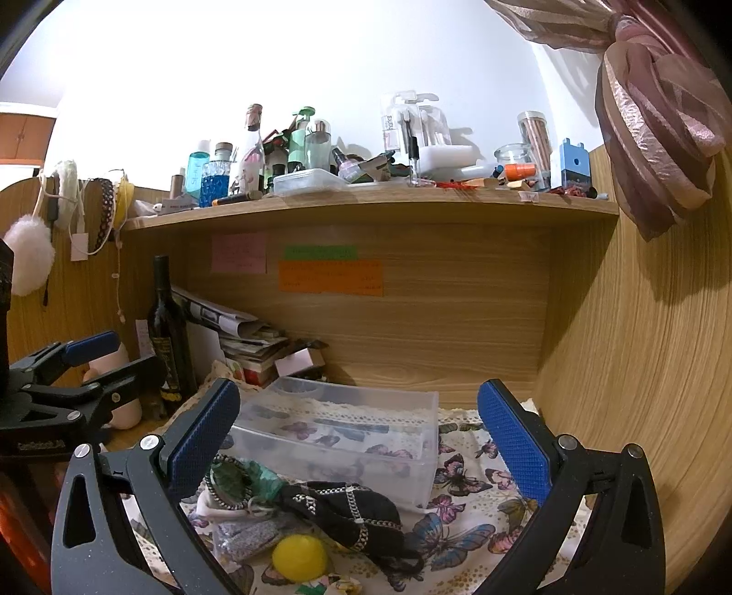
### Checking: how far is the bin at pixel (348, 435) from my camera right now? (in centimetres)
about 40.7 cm

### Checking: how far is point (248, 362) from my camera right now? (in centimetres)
about 47.4 cm

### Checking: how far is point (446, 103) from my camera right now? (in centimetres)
about 43.9 cm

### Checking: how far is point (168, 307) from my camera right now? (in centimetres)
about 38.9 cm

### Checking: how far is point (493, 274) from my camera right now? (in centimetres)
about 46.4 cm

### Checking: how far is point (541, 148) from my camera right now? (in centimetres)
about 34.0 cm

